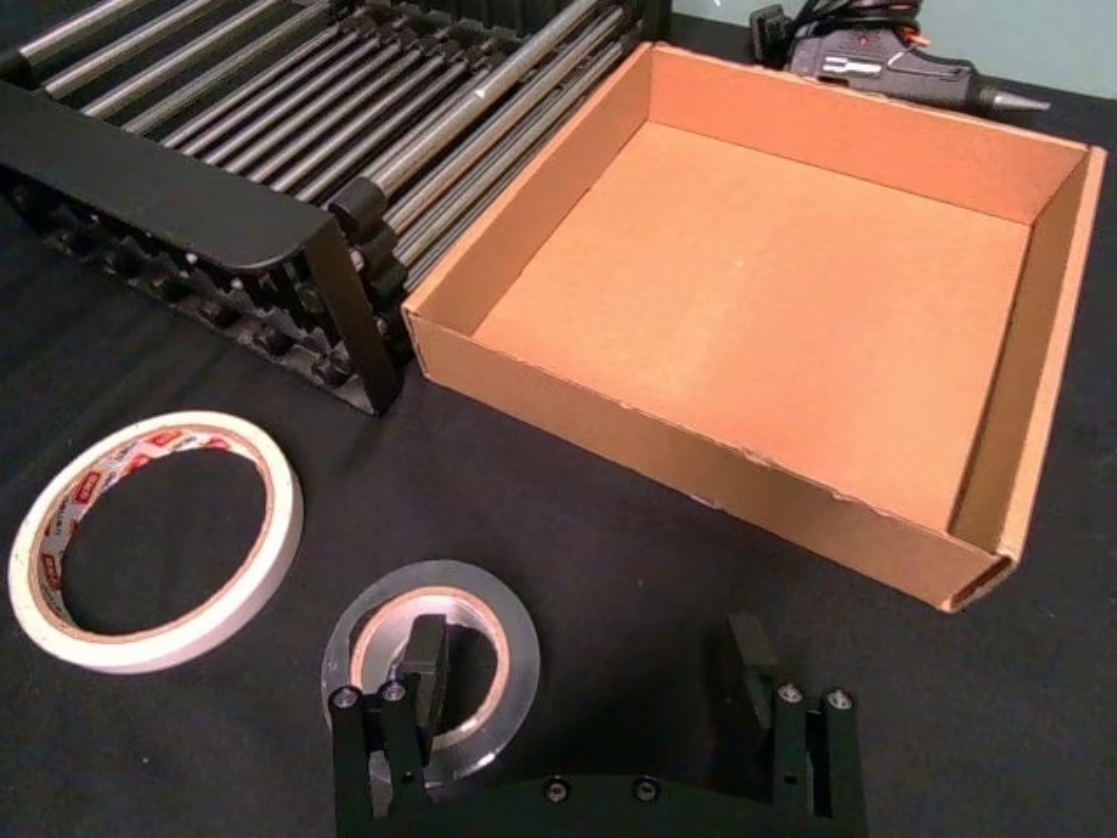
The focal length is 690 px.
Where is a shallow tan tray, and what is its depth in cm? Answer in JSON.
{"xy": [768, 290], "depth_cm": 28.7}
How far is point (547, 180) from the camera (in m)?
0.290
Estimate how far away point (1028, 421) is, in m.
0.199
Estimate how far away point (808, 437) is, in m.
0.246
